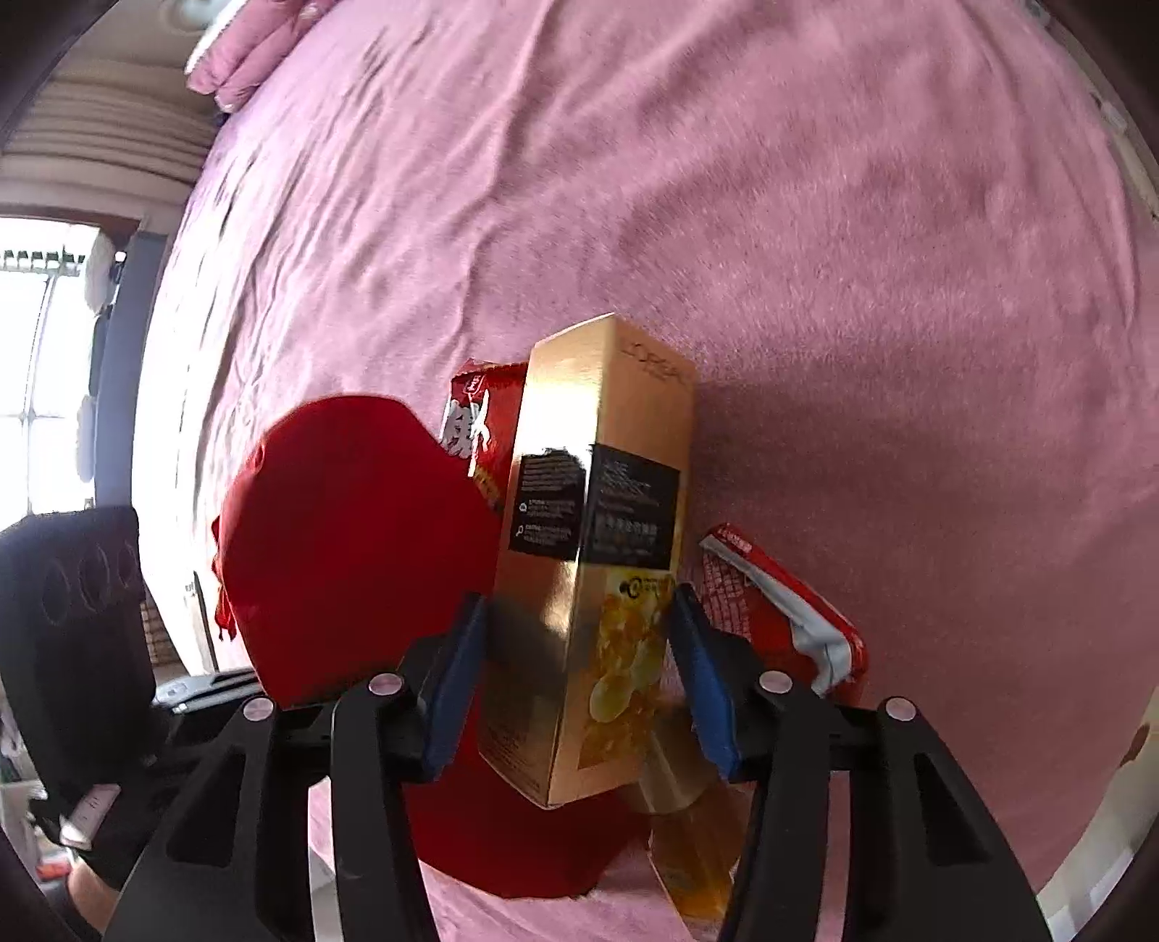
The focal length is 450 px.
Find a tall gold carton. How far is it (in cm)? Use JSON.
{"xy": [587, 550], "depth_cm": 9.7}
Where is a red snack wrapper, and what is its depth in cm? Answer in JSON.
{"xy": [475, 435], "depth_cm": 15.2}
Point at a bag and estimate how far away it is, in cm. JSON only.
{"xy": [348, 550], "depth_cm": 12.5}
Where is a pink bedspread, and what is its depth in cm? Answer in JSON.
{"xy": [797, 253], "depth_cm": 12.0}
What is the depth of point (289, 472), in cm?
11.6
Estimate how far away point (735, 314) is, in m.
0.13
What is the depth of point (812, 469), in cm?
12.3
